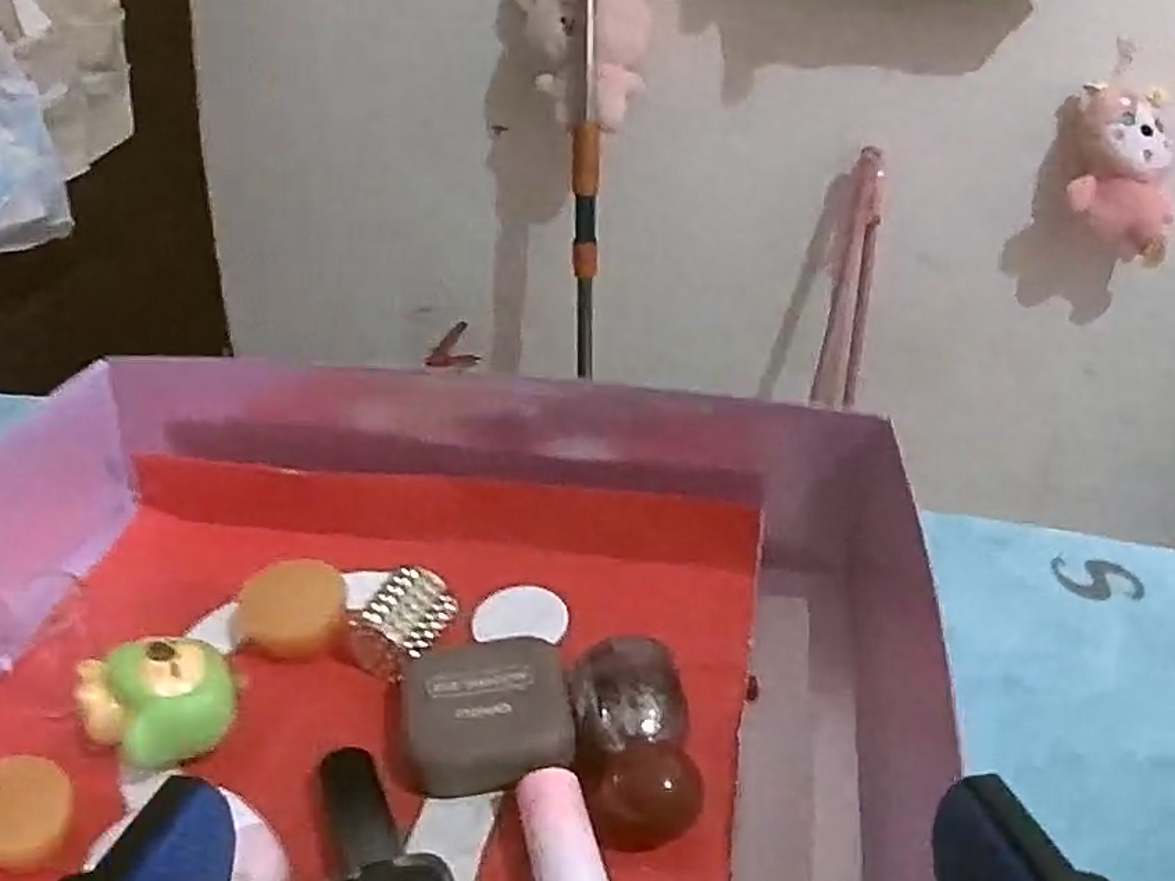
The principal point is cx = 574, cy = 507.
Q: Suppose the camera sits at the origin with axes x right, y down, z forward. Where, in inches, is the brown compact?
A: [-1.0, 1.8, 9.0]
